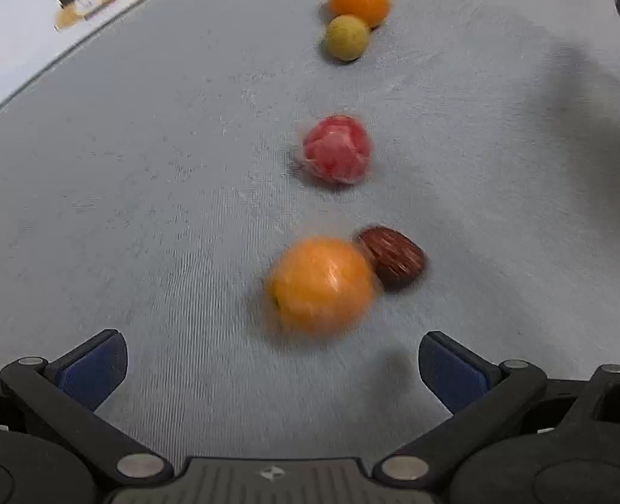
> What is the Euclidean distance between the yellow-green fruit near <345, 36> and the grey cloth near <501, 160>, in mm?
111 mm
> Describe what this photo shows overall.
A few small, rounded, fruit-like items lie scattered, including orange, red, dark brown-red and yellow-green ones. Two dark gripper fingers reach in at the bottom, and the picture is slightly blurred.
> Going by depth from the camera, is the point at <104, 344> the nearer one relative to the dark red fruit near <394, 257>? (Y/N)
Y
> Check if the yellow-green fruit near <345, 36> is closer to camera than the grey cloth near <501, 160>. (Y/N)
N
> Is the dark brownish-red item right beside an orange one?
Yes, it is.
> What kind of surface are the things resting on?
A grey, cloth-like surface.
